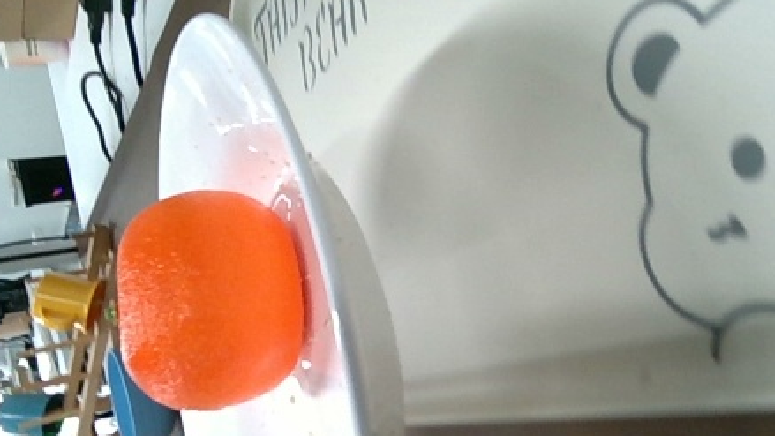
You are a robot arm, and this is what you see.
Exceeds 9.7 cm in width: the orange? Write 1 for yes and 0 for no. 0
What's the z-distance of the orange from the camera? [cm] About 20.5 cm.
